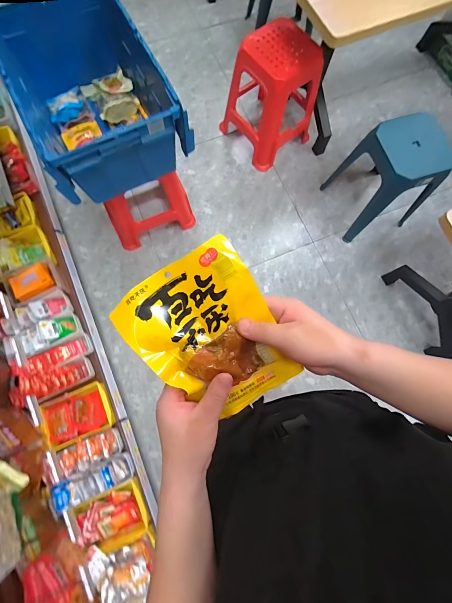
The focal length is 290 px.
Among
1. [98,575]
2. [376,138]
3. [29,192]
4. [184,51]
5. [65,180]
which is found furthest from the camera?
[184,51]

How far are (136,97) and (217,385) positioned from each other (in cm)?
124.2

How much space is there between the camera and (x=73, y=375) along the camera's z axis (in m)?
1.101

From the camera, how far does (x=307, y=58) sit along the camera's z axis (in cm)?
133.4

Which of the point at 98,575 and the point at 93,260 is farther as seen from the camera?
the point at 93,260

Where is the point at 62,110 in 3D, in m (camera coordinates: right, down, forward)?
(-0.607, -0.708, 1.084)

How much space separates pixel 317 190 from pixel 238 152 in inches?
20.30

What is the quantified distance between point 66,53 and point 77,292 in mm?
933

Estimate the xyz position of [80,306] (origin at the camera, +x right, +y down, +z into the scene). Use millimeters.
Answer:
(-643, 20, 1294)

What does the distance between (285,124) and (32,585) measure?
7.422 ft

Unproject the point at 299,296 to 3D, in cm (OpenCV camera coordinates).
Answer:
(38.3, -2.9, 153.5)

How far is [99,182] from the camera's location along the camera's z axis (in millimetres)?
997

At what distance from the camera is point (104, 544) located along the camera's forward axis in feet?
3.418

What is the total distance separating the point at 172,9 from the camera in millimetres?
1982

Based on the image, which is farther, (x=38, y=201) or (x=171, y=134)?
(x=38, y=201)

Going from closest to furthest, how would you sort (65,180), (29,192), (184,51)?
(65,180), (29,192), (184,51)

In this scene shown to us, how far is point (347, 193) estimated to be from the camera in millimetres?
1652

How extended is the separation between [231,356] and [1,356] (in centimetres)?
110.9

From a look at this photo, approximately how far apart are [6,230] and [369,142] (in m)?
1.649

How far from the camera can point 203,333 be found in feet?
1.126

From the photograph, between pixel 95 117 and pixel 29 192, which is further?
pixel 29 192

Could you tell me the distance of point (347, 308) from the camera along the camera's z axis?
1.541m

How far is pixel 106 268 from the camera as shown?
152.2cm
